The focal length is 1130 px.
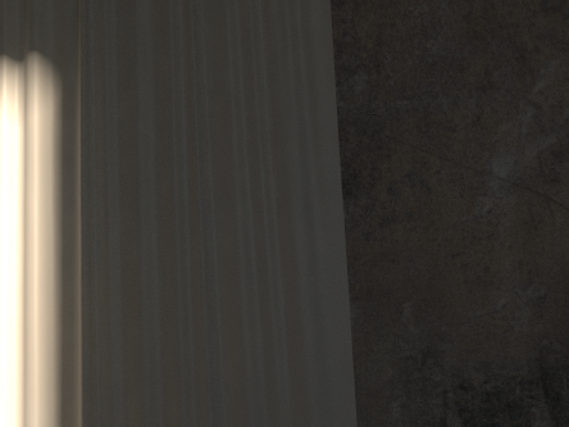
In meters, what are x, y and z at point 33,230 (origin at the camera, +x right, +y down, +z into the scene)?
(-1.55, 0.11, 6.95)

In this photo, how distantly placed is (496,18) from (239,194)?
2.04 metres

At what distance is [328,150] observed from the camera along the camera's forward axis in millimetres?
7015

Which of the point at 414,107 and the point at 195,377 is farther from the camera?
the point at 414,107

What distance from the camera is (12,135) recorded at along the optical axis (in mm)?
7207

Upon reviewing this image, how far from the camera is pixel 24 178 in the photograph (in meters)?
7.10

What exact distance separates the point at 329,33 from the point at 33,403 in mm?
2940

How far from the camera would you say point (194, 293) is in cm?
679

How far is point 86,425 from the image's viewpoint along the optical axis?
258 inches

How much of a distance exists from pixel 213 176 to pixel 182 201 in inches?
10.1

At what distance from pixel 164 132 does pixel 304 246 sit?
3.80 ft

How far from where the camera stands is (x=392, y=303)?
6872 mm

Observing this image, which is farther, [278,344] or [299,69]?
[299,69]

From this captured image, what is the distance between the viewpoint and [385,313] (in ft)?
22.5

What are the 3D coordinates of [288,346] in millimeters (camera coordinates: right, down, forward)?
(27, 797, 6687)

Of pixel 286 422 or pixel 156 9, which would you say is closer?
pixel 286 422

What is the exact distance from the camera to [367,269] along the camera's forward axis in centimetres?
694

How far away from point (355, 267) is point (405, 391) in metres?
0.82

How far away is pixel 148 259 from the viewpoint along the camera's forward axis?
6.87m

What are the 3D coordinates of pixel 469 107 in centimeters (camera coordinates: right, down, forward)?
(117, -67, 718)

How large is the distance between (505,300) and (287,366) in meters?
1.39
